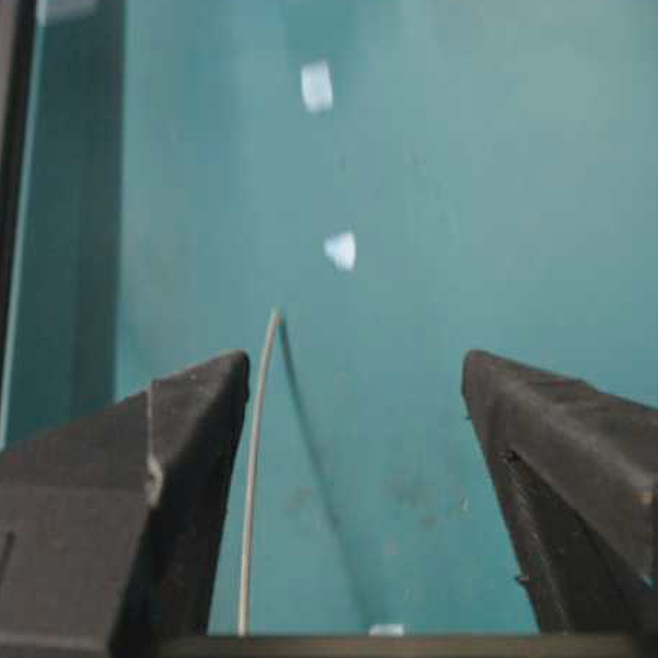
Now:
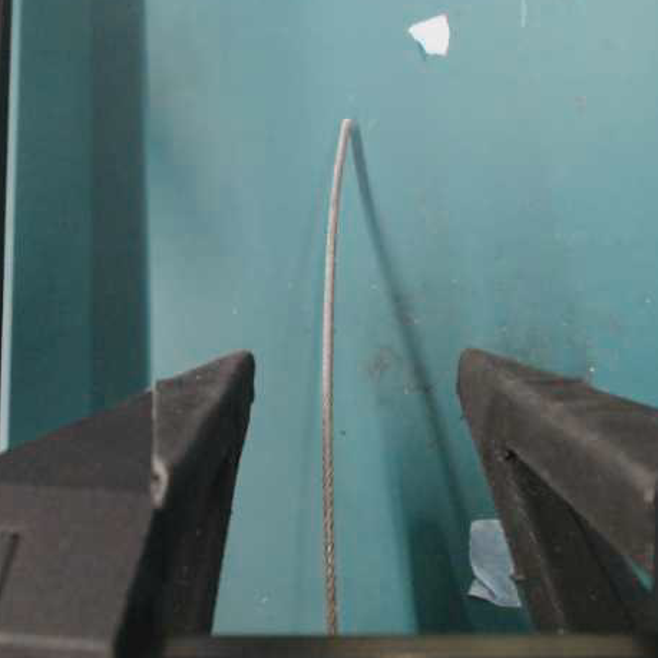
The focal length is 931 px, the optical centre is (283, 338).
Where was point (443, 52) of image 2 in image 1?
[350, 268]
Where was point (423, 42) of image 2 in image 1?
[334, 259]
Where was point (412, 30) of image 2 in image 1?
[326, 248]
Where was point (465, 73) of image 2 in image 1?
[366, 279]
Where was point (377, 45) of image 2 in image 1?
[299, 258]
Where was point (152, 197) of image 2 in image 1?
[121, 374]
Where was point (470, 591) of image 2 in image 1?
out of view
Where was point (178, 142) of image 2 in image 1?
[143, 332]
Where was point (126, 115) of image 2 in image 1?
[103, 311]
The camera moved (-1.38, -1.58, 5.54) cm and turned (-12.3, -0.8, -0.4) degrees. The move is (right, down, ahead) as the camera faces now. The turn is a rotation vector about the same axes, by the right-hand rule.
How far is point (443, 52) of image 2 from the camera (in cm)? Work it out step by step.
In image 1: (350, 268)
Lens distortion: small
Without the rotation = (350, 268) rotated by (12.3, 0.8, 0.4) degrees = (367, 61)
Shift in x = 367 - 443 = -76 px
Pixels from centre = 367 - 283 = 84 px
Depth = (focal length · move right - pixels from centre · move ahead) / shift = (931 · (-1.38) - 84 · 5.54) / (-76) = (-1284.78 - 465.36) / (-76) = -1750.14 / (-76) = 23.0 cm
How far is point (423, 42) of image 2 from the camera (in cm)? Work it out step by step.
In image 1: (334, 259)
Lens distortion: small
Without the rotation = (334, 259) rotated by (12.3, 0.8, 0.4) degrees = (351, 51)
Shift in x = 351 - 423 = -72 px
Pixels from centre = 351 - 283 = 68 px
Depth = (focal length · move right - pixels from centre · move ahead) / shift = (931 · (-1.38) - 68 · 5.54) / (-72) = (-1284.78 - 376.72) / (-72) = -1661.5 / (-72) = 23.1 cm
